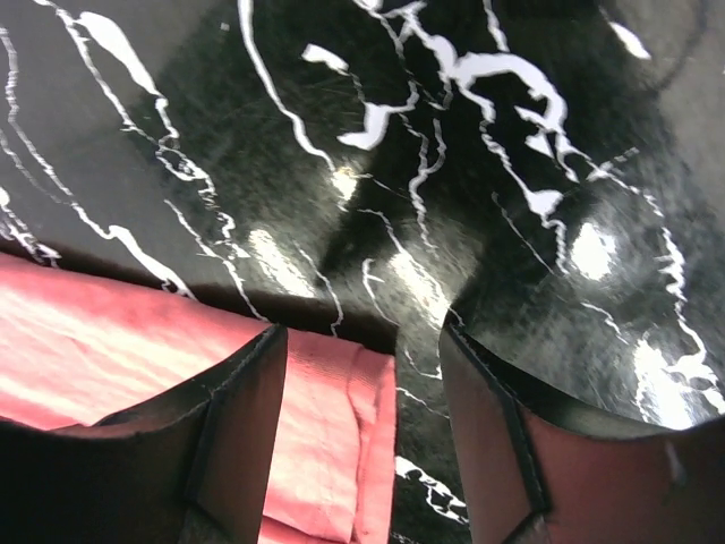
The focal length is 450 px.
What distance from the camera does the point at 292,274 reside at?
0.513ft

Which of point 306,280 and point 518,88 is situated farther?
point 306,280

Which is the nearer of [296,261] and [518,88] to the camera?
[518,88]

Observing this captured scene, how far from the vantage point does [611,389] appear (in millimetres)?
144

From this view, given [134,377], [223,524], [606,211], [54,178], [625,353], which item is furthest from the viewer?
[134,377]

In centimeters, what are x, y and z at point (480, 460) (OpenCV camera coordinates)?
(2.5, 4.1, 9.8)

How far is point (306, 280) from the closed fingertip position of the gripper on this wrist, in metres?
0.03

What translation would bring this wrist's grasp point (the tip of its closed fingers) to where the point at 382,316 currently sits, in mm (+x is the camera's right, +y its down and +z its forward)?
(7, -5, 6)

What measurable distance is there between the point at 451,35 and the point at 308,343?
110mm

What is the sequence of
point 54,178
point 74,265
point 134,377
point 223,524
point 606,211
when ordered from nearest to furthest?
point 223,524, point 606,211, point 54,178, point 74,265, point 134,377

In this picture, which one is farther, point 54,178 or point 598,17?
point 54,178

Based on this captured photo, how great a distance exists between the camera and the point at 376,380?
0.16 m

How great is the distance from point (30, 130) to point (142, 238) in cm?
5.1

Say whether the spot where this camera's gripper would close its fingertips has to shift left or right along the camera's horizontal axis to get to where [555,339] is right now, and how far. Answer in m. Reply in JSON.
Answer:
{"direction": "right", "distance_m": 0.062}

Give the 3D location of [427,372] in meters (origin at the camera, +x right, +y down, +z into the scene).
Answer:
(0.022, 0.035, 0.164)

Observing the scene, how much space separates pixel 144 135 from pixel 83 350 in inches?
5.02

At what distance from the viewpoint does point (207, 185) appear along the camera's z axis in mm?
145

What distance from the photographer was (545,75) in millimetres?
101

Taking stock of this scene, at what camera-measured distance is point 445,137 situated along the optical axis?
11.5 cm

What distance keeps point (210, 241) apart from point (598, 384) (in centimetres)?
14.2

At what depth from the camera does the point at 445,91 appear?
0.11 meters

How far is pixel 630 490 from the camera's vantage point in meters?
0.05

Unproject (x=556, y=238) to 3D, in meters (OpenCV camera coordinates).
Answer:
(0.052, -0.011, 0.122)

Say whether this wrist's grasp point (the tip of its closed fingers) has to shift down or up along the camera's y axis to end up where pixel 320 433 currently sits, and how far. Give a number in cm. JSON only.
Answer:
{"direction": "down", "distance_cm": 4.8}

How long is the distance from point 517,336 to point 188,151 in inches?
4.75

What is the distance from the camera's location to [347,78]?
114 millimetres

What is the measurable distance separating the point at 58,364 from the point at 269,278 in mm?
152
